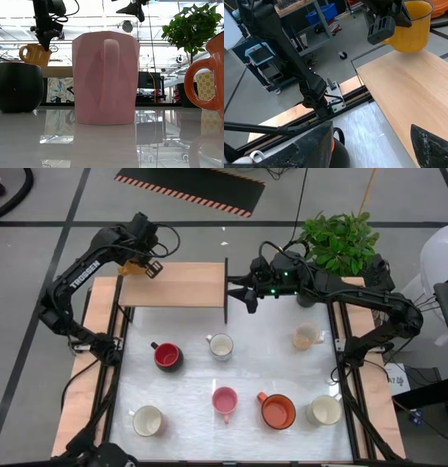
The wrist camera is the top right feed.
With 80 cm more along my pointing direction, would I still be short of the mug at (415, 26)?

nope

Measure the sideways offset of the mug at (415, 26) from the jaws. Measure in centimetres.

right 13.6

